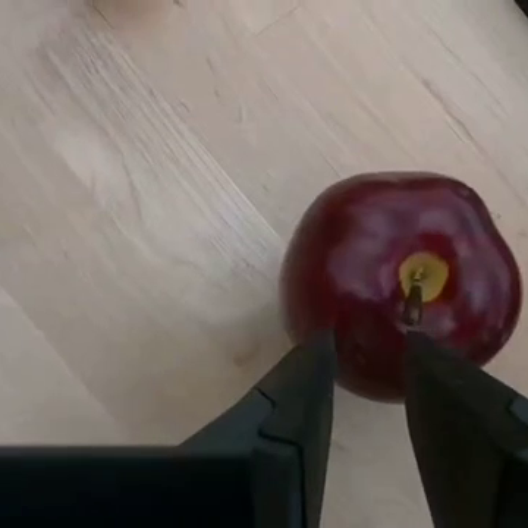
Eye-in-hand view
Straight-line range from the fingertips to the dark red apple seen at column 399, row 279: 22 mm.
